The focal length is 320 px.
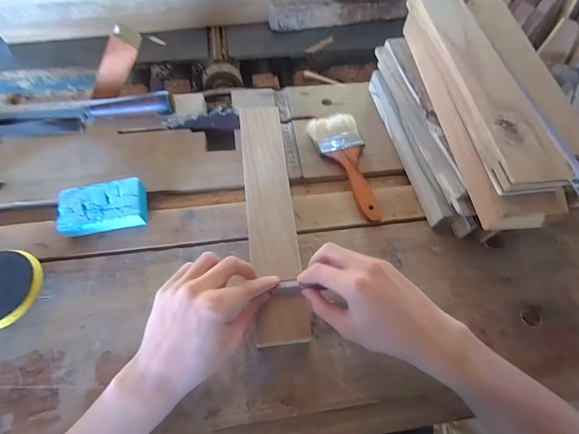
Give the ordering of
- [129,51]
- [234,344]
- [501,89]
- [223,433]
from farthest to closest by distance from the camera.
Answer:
[129,51]
[501,89]
[223,433]
[234,344]

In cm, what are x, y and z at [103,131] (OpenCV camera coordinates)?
(-28.9, -13.3, 49.3)

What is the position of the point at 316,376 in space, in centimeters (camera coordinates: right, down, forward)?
(2.9, 17.3, 34.8)

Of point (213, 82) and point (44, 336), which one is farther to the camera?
point (213, 82)

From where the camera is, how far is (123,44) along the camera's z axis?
1.652 feet

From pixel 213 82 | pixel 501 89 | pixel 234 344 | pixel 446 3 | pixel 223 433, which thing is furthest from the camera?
pixel 213 82

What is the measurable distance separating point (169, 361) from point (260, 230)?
0.177 m

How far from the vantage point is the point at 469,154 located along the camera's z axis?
14.68 inches

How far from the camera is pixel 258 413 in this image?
1.080ft

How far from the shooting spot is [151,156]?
0.482 metres

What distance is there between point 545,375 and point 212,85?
74.3 cm

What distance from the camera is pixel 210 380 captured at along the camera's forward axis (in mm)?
339

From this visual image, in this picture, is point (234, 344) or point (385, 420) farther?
point (385, 420)

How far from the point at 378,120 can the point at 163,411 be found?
490mm

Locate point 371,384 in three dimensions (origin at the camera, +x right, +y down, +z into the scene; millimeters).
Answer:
(90, 185, 355)

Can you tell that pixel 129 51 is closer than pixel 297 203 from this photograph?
No

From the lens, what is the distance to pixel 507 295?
0.403m

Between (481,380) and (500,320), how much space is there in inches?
5.17

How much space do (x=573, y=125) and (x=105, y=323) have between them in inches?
23.80

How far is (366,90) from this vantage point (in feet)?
1.852

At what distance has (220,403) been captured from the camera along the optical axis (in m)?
0.331

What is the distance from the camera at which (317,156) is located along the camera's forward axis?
1.609 feet
